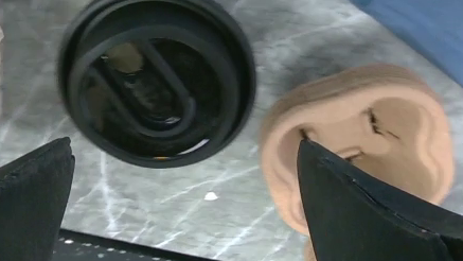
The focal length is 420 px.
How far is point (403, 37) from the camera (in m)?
0.263
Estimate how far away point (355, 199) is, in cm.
9.4
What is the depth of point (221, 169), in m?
0.326
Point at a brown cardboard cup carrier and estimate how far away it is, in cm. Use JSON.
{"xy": [374, 116], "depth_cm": 26.7}
